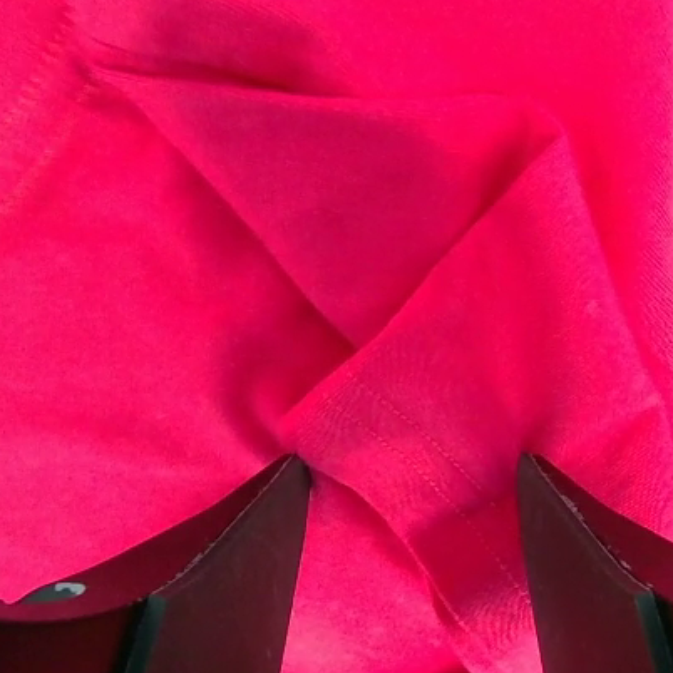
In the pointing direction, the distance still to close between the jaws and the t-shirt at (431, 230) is three centimetres.
